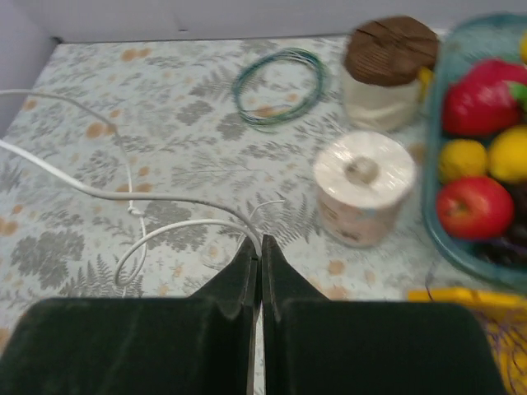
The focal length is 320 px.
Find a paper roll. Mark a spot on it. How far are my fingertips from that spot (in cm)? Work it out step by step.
Where the fingertips would meet: pixel (260, 242), depth ≈ 14.9 cm
Paper roll: pixel (365, 172), depth ≈ 37.0 cm
Forward = object depth − fingertip depth = 37.0 − 14.9 = 22.1 cm
Right of the fingertips ≈ 11.8 cm
Down from the fingertips ≈ -5.2 cm
Straight-line distance = √(forward² + right² + down²) = √(22.1² + 11.8² + (-5.2)²) = 25.6 cm
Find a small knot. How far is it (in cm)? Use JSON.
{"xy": [134, 211], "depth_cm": 54.5}
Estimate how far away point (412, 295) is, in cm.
37.2
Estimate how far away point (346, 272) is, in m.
0.43
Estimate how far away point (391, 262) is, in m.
0.43
